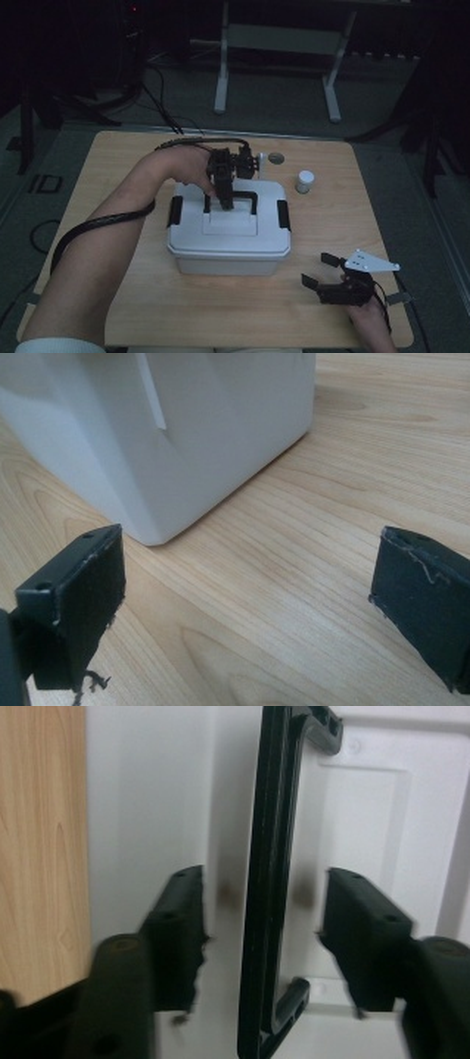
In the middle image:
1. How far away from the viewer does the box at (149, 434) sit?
140 millimetres
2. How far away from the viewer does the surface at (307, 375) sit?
209 millimetres
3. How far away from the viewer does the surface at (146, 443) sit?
141 millimetres
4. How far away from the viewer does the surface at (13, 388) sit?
165 millimetres
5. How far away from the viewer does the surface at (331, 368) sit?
327 millimetres
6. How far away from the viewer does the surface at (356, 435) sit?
234 millimetres
